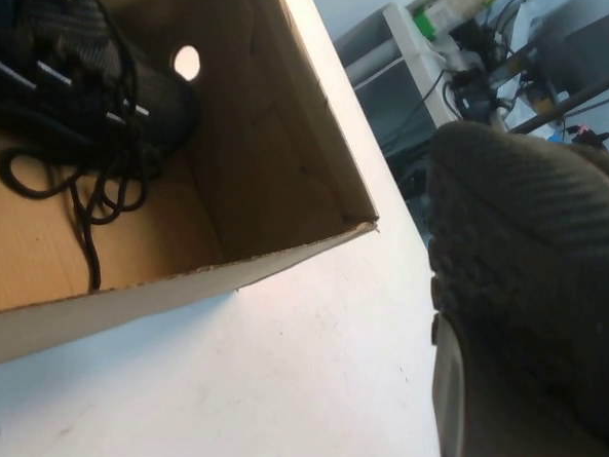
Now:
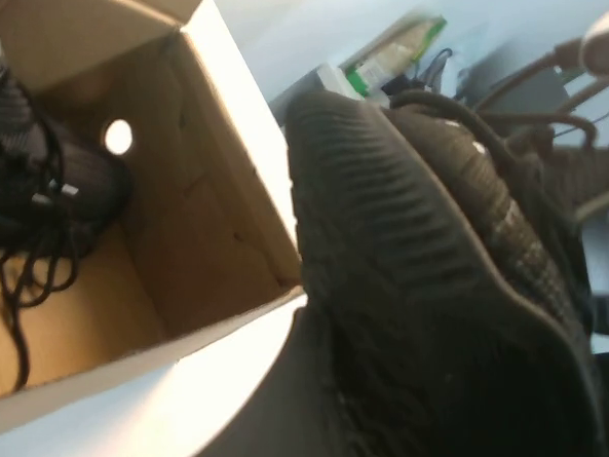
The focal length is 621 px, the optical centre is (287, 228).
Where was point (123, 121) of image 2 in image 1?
[192, 48]
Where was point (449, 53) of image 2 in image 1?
out of view
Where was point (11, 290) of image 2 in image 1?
[84, 206]
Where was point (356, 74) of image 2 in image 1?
[424, 16]
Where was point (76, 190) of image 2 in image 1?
[147, 112]
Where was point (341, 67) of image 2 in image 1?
[408, 8]
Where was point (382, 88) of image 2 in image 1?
[450, 33]
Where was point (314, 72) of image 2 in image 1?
[380, 12]
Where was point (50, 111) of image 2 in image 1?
[122, 33]
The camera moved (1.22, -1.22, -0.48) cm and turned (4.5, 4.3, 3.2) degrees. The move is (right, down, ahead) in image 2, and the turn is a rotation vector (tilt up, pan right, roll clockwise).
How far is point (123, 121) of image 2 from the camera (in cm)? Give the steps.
Same point in image 1: (192, 48)
Lens distortion: small
Corrected for the turn = (192, 48) rotated by (-4.5, -4.3, -3.2) degrees = (137, 104)
Disparity in y = 104 - 121 = -17 px
Pixels from centre = 104 - 228 = -124 px
Depth = (focal length · move down - pixels from centre · move ahead) / disparity = (621 · (-1.22) - (-124) · (-0.48)) / (-17) = (-757.62 - 59.52) / (-17) = -817.14 / (-17) = 48.1 cm
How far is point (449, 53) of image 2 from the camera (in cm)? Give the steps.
Same point in image 1: out of view, so can't triangulate
Estimated depth ≈ 162.6 cm
